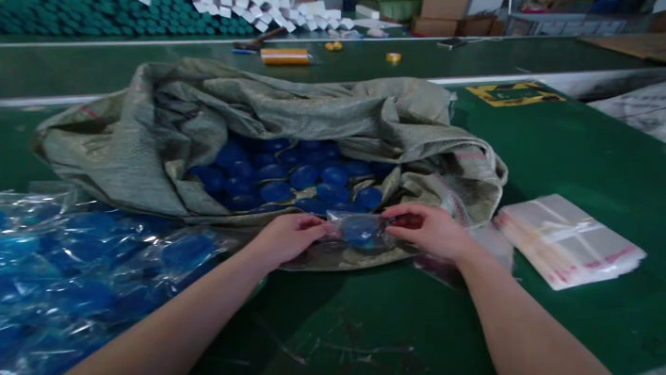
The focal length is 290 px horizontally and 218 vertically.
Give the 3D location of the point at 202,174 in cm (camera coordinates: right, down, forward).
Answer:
(-19.6, -2.4, 48.5)

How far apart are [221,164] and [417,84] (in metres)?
0.526

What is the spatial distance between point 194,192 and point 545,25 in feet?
7.691

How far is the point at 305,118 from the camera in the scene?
0.556 meters

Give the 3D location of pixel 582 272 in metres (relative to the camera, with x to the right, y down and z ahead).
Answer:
(0.311, 0.140, 0.313)

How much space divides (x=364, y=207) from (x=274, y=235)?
15.9 centimetres

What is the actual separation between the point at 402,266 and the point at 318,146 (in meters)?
0.357

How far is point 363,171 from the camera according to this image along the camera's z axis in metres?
0.536

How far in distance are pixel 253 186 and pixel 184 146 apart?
12.3 centimetres

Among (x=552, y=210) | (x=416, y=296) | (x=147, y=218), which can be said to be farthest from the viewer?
(x=147, y=218)

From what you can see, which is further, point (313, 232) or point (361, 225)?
point (361, 225)

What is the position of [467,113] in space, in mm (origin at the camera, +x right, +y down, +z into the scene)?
(367, -265, 782)

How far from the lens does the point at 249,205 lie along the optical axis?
0.491m

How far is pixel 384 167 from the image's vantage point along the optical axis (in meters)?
0.532

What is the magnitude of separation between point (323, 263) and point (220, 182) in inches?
9.30

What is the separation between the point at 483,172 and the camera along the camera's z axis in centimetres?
41.7

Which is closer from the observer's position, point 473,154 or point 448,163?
point 473,154

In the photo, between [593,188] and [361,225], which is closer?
[361,225]

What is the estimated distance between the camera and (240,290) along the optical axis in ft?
1.041

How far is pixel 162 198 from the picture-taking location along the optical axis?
1.375 feet

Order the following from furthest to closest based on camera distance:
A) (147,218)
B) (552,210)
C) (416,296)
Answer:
(147,218), (552,210), (416,296)

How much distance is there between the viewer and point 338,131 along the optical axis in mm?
573

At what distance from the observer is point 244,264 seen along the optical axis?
32.6cm
